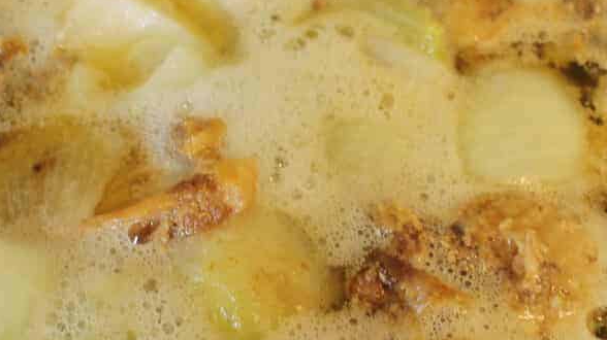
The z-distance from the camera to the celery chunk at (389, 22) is 37.9 centimeters.
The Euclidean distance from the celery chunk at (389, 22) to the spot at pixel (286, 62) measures 2.6 centimeters.
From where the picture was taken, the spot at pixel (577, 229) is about 35.5 centimeters away.
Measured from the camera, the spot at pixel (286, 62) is 37.6 centimeters away.
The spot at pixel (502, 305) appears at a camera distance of 35.1 centimeters.
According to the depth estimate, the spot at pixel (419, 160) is 36.5 centimeters from the camera.
